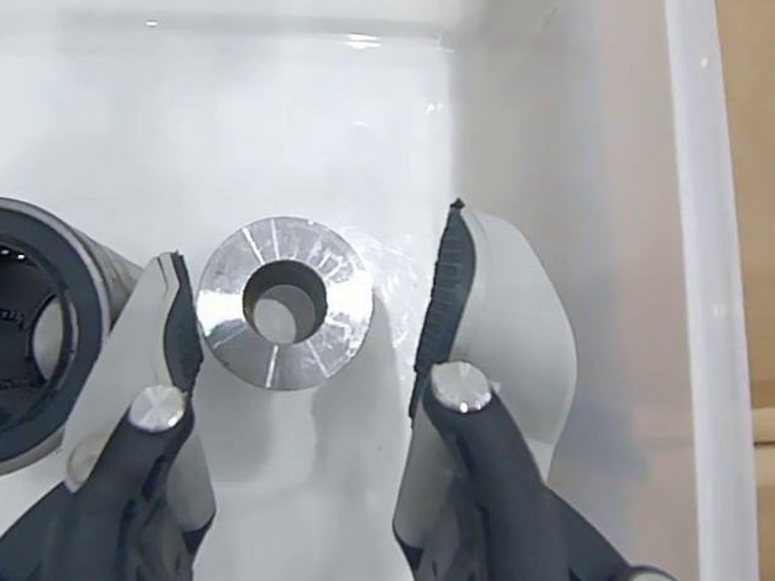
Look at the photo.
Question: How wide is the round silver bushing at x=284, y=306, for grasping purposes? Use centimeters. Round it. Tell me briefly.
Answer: 4cm or so.

